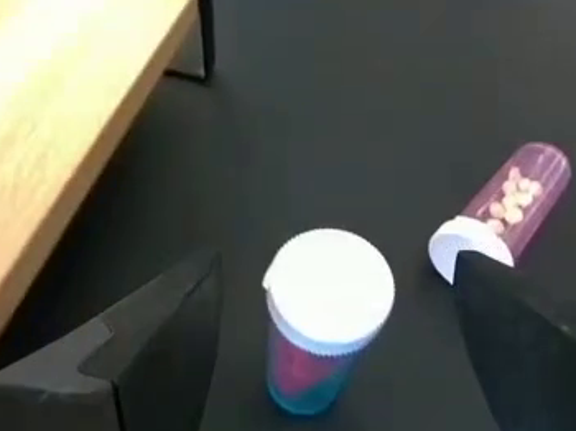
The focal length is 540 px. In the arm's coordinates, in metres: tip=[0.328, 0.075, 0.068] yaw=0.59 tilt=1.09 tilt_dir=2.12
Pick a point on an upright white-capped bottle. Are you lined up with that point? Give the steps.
Upright white-capped bottle: pixel (326, 315)
Where the gripper would land, going straight down: (341, 272)
Error right in the image ~ -0.003 m
Error up in the image ~ -0.009 m
Image right, in the arm's axes = (cos(yaw), sin(yaw)) = (cos(0.59), sin(0.59)) = (0.831, 0.556)
Image up, in the arm's axes = (-sin(yaw), cos(yaw)) = (-0.556, 0.831)
Move = error right * image right + error up * image up = -0.003 * (0.831, 0.556) + (-0.009) * (-0.556, 0.831) = (0.003, -0.009) m
New position = tip + move = (0.328, 0.075) + (0.003, -0.009) = (0.331, 0.066) m
Distance to move = sqrt(0.003**2 + (-0.009)**2) = 0.009 m
Lined up (within 0.02 m)? 0.009 < 0.02, so yes
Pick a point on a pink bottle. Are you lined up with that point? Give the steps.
Pink bottle: pixel (506, 208)
Where the gripper would land, going straight down: (341, 272)
Error right in the image ~ 0.066 m
Error up in the image ~ 0.056 m
Image right, in the arm's axes = (cos(yaw), sin(yaw)) = (cos(0.59), sin(0.59)) = (0.831, 0.556)
Image up, in the arm's axes = (-sin(yaw), cos(yaw)) = (-0.556, 0.831)
Move = error right * image right + error up * image up = 0.066 * (0.831, 0.556) + 0.056 * (-0.556, 0.831) = (0.024, 0.083) m
New position = tip + move = (0.328, 0.075) + (0.024, 0.083) = (0.352, 0.158) m
Distance to move = sqrt(0.024**2 + 0.083**2) = 0.086 m
Lined up (within 0.02 m)? 0.086 >= 0.02, so no
